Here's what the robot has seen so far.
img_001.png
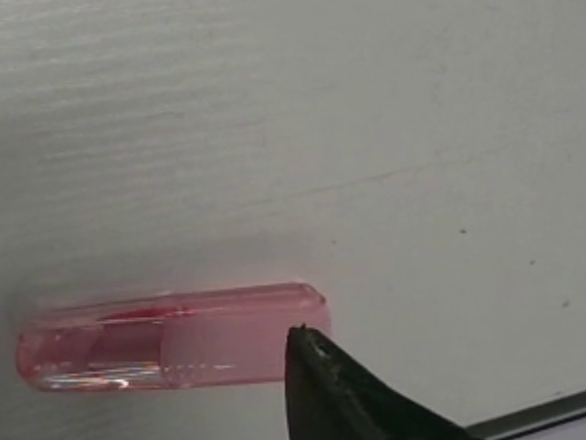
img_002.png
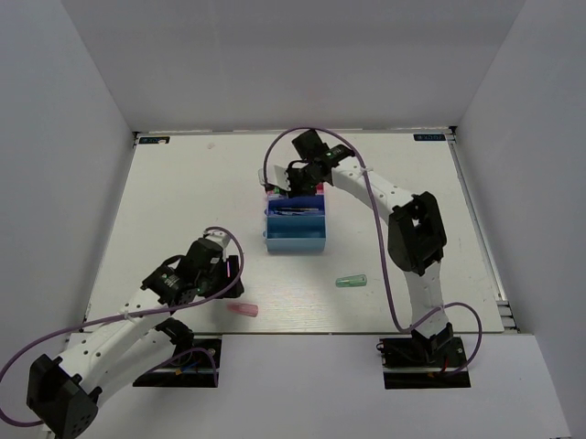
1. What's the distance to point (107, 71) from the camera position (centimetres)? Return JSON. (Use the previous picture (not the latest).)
{"estimate_cm": 19}
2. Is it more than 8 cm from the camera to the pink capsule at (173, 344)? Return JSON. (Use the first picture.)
{"estimate": true}
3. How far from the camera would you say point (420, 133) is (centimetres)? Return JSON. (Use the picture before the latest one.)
{"estimate_cm": 23}
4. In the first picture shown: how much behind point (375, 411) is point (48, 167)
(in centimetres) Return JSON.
{"estimate_cm": 8}
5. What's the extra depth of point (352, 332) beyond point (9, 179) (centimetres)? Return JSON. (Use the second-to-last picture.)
{"estimate_cm": 6}
